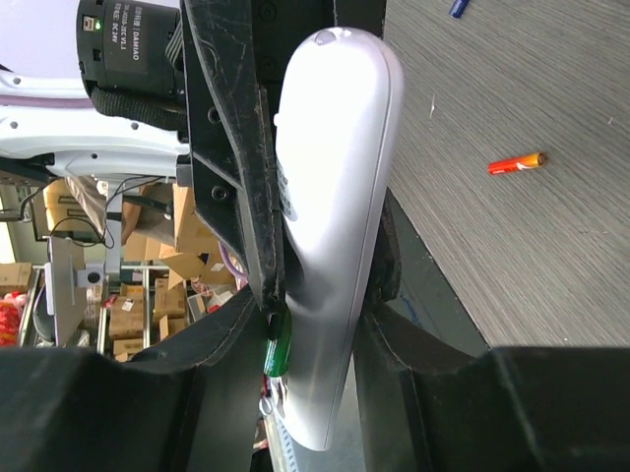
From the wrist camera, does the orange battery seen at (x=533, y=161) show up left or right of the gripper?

Right, I think.

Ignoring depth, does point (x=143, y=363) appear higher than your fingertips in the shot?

No.

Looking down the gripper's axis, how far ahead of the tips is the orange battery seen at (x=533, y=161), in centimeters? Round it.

About 13 cm.

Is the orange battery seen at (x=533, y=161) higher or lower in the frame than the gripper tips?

The orange battery seen at (x=533, y=161) is higher in the frame.

